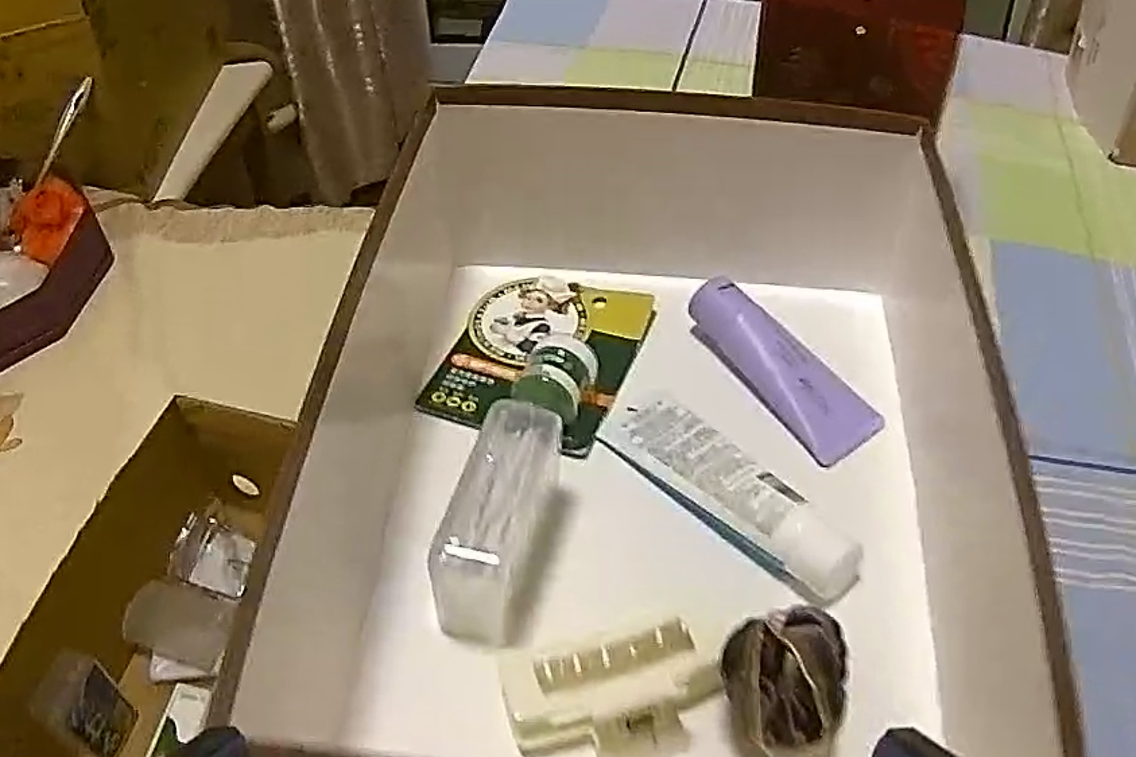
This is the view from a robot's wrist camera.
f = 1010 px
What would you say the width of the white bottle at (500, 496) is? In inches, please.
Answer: about 1.4 inches
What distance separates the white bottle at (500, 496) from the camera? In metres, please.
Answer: about 0.387 metres
